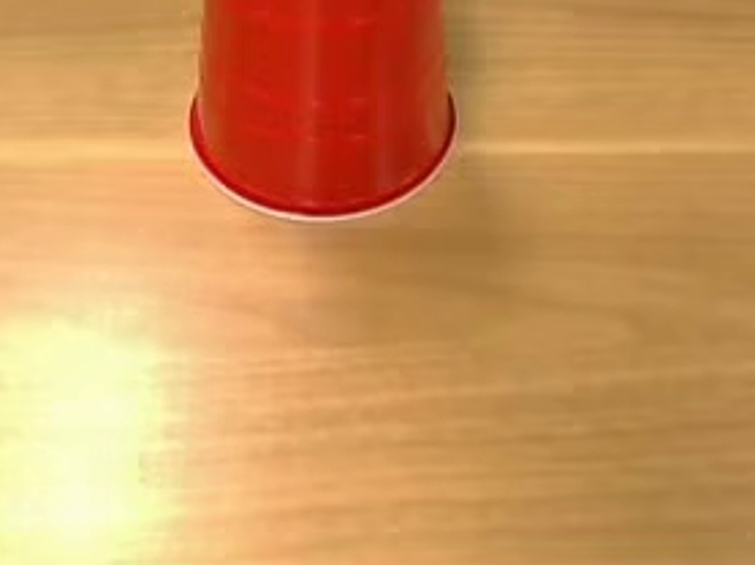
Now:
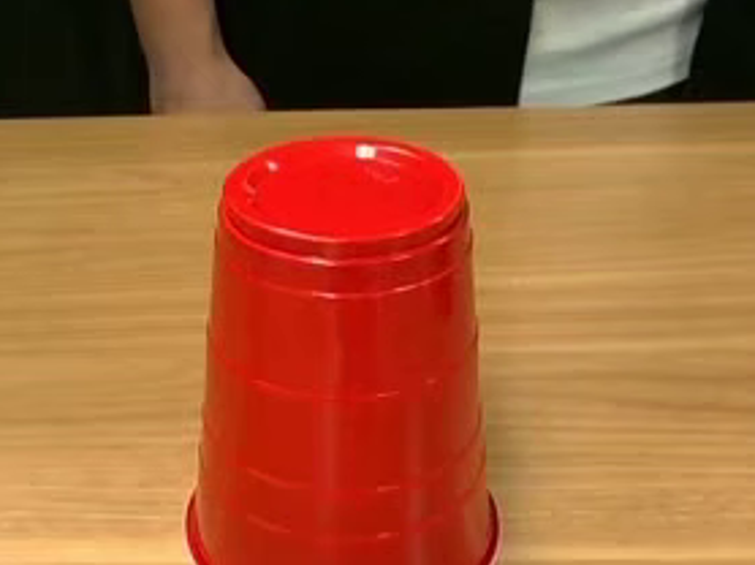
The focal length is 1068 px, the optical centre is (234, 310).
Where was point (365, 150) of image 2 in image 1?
out of view
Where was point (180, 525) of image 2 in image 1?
[184, 125]
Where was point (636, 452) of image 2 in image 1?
[584, 57]
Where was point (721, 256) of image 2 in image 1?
out of view
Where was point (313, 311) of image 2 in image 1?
out of view
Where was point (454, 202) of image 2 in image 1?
out of view
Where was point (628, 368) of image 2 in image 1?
out of view
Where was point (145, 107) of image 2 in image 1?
out of view
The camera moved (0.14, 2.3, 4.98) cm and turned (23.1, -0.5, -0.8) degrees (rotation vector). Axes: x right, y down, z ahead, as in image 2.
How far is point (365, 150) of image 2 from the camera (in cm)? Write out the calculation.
Same point in image 1: out of view, so can't triangulate
Depth by eye ≈ 28.7 cm
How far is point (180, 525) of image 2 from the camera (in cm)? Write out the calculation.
Same point in image 1: (184, 125)
Lens distortion: small
With the camera's turn undone = (184, 125) rotated by (-23.1, 0.5, 0.8) degrees = (192, 561)
Shift in y = 561 - 525 = 36 px
Pixels from centre = 561 - 310 = 251 px
Depth = (focal length * move down - pixels from centre * move ahead) / shift = (1068 * 2.3 - 251 * 4.98) / 36 = (2456.4 - 1249.98) / 36 = 1206.42 / 36 = 33.5 cm
